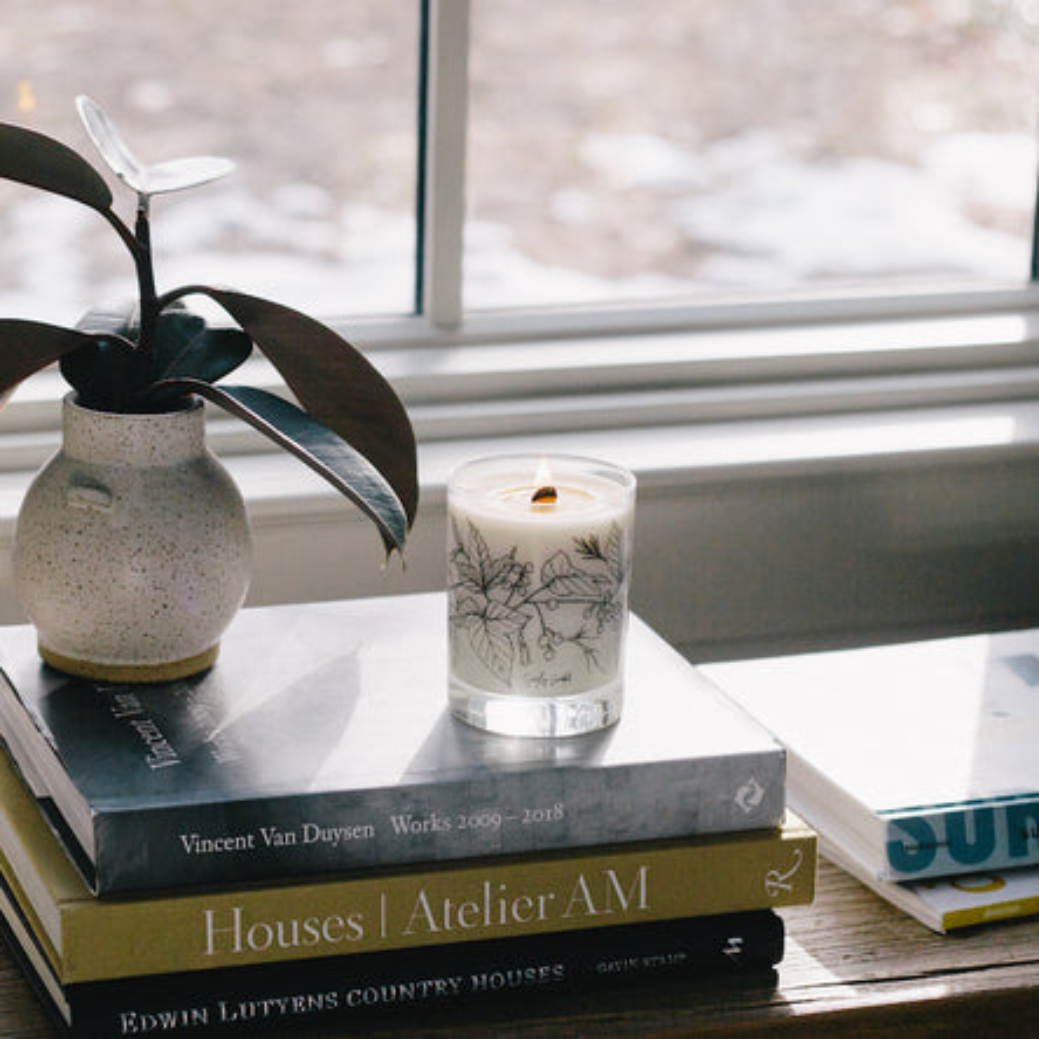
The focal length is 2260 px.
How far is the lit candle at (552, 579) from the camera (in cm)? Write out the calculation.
Endpoints: (541, 453), (541, 738)
Real size ~ 13.0 cm
Size in pixels = 738 - 453 = 285 px
Distance from the camera = focal length * real size / size in pixels = 2260 * 13.0 / 285 = 103.1 cm
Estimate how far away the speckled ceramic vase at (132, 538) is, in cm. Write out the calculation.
Endpoints: (132, 414), (132, 682)
Real size ~ 12.5 cm
Size in pixels = 682 - 414 = 268 px
Distance from the camera = focal length * real size / size in pixels = 2260 * 12.5 / 268 = 105.4 cm
